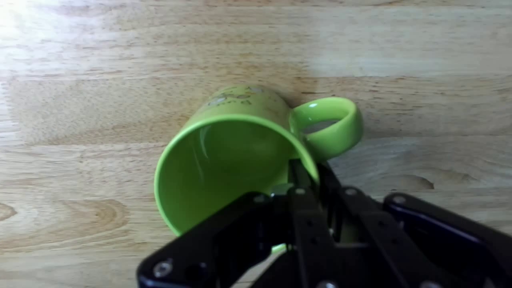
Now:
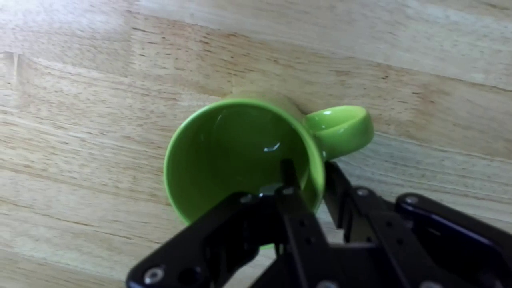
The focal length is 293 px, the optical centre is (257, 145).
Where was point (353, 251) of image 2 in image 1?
on the gripper
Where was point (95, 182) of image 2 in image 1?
hidden
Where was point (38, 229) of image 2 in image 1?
out of view
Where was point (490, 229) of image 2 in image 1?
on the gripper
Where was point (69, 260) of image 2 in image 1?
out of view
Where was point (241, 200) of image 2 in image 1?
on the gripper
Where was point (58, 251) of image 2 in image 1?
out of view
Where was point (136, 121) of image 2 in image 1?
hidden
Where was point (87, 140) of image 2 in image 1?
hidden
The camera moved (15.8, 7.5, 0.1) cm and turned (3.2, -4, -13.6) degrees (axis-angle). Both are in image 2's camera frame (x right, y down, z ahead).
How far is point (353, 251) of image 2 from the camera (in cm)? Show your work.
Same point in image 1: it moves with the camera, so can't triangulate
Depth by eye ~ 9.4 cm
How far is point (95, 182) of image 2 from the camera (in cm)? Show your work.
Same point in image 1: hidden, so can't triangulate
Depth by eye ~ 27.2 cm
